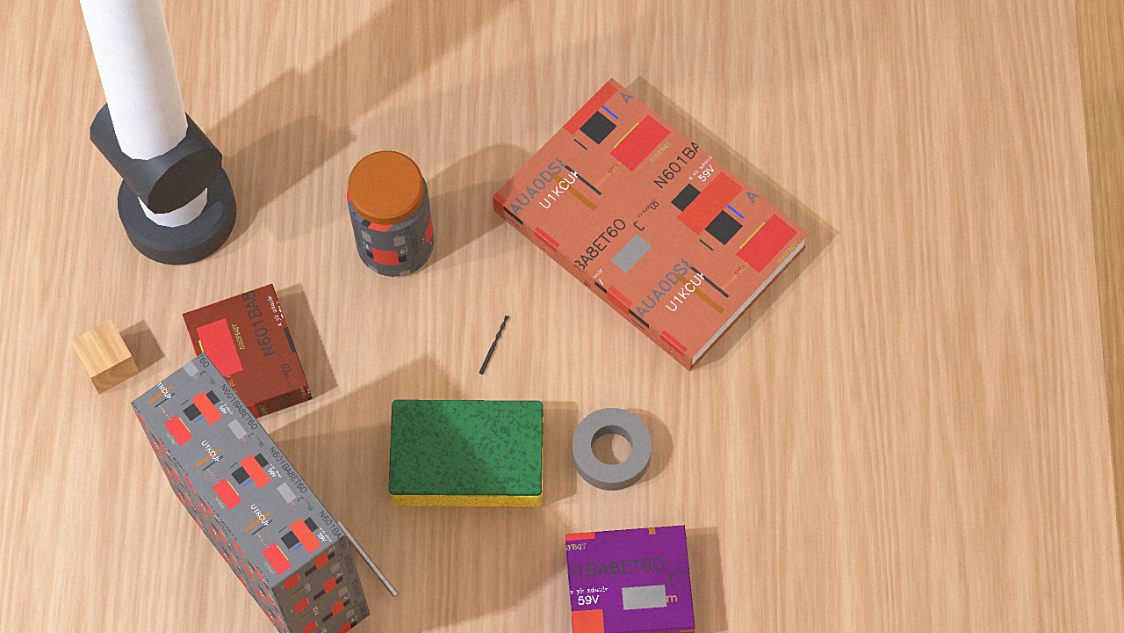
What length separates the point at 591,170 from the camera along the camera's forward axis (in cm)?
192.6

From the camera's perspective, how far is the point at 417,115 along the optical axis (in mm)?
1976

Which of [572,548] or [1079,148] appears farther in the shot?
[1079,148]

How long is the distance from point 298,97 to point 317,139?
0.138 ft

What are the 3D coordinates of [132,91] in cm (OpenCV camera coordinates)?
(-30.1, -15.7, 170.3)

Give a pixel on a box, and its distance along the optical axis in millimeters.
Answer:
(252, 502), 1641 millimeters

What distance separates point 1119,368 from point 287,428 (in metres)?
1.101

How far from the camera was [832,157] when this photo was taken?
195.8 centimetres

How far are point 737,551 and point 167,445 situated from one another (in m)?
0.447

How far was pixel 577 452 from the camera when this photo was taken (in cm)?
184.4

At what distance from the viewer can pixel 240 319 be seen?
1876 millimetres

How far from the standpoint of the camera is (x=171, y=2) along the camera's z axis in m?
2.019

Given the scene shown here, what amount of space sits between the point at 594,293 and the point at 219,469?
0.388m

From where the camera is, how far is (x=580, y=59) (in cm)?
199.5

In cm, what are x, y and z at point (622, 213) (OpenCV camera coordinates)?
(4.7, -8.1, 191.1)

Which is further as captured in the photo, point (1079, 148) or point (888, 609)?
point (1079, 148)

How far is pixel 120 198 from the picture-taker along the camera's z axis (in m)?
1.912
